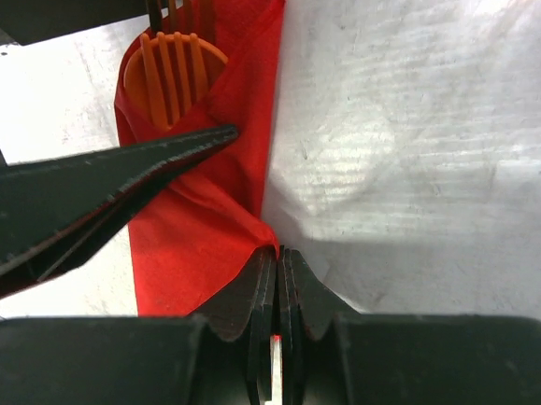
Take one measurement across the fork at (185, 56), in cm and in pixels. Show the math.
Real span ≈ 2.9 cm
Edges: (140, 46), (226, 65)
Span in pixels = √((226 − 140)² + (65 − 46)²) = 88 px
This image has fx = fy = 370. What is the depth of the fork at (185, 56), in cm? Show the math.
Depth = focal length × real span / span in pixels = 370 × 2.9 / 88 = 12.2 cm
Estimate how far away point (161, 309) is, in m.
0.174
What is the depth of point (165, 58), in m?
0.124
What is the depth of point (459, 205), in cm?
10.6
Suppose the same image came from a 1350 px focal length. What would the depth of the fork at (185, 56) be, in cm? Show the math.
Depth = focal length × real span / span in pixels = 1350 × 2.9 / 88 = 44.5 cm
